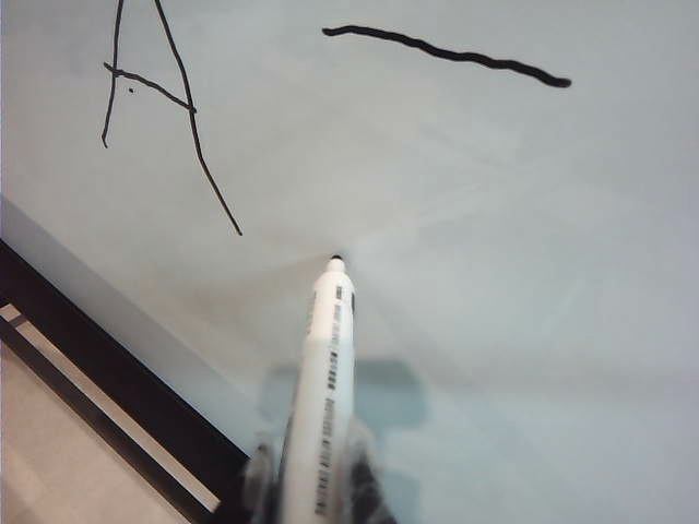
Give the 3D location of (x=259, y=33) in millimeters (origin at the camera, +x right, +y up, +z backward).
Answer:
(-30, 71, -157)

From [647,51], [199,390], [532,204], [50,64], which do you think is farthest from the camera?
[199,390]

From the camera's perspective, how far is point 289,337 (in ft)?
0.82

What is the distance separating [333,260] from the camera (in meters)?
0.18

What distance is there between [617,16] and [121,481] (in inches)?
25.52

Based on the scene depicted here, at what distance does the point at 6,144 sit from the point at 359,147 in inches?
12.62

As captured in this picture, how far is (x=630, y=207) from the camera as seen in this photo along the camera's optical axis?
11.6cm

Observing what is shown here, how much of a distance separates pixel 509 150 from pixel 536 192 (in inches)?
0.51

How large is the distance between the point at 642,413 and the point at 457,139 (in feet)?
0.31

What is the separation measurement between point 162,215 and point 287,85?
0.13 metres

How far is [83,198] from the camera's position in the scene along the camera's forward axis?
31.6 centimetres

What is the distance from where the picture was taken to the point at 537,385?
162 mm

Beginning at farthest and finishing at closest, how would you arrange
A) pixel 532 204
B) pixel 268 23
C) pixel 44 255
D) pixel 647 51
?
pixel 44 255, pixel 268 23, pixel 532 204, pixel 647 51

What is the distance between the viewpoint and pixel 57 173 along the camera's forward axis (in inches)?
12.66

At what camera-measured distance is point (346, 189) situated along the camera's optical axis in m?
0.17

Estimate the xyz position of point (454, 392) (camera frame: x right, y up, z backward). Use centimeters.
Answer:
(3.8, -5.0, -19.0)

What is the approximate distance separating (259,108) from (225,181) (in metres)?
0.05

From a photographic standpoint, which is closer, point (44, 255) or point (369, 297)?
point (369, 297)

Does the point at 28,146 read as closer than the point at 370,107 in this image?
No

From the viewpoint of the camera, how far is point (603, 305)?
13.3cm

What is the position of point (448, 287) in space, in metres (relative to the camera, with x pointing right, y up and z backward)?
(0.031, -0.009, -0.164)

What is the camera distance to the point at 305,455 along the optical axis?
0.322 feet

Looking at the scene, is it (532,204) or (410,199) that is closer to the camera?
(532,204)
